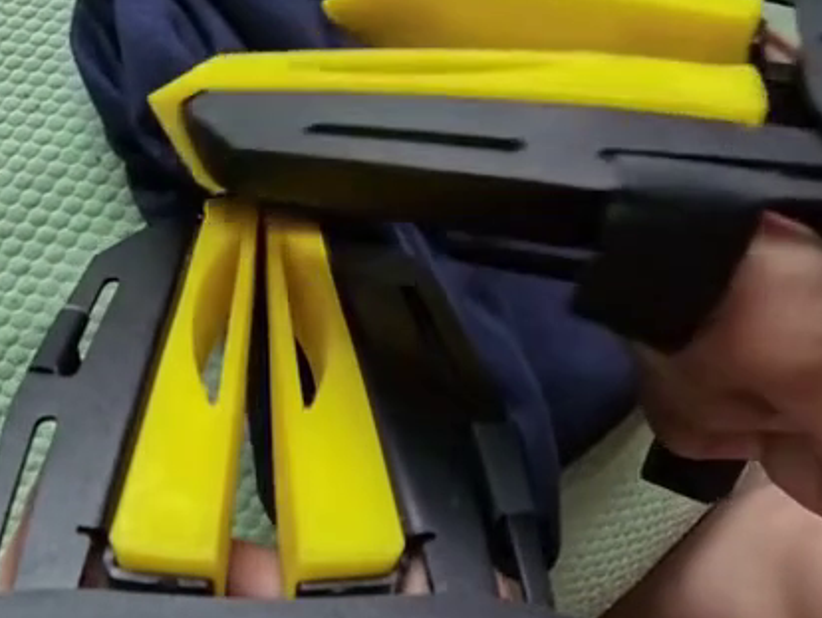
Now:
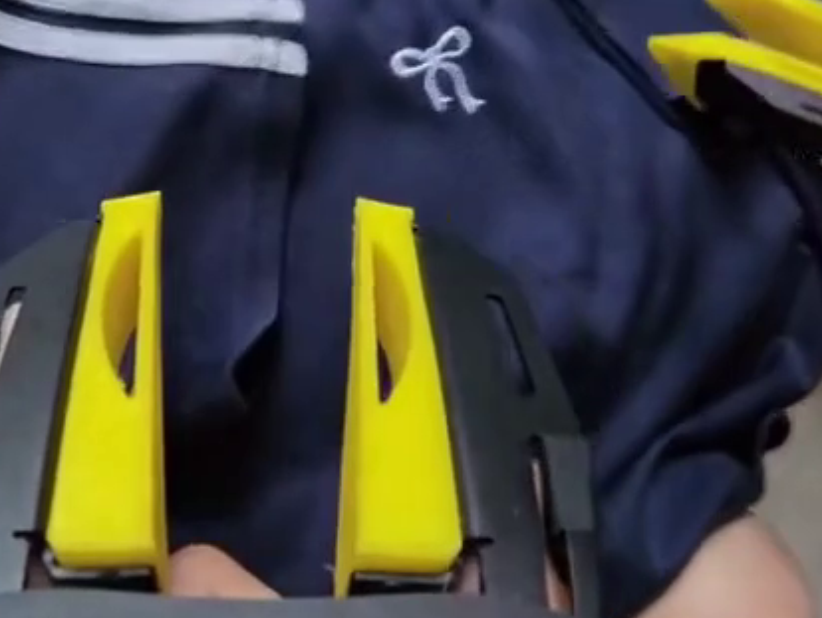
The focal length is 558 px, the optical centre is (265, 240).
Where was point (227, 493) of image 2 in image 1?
hidden
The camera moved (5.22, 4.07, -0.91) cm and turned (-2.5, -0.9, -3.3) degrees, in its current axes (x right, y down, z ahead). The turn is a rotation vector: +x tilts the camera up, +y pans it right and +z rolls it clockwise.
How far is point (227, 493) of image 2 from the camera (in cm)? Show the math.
In image 1: hidden, so can't triangulate
Depth ≈ 20.8 cm
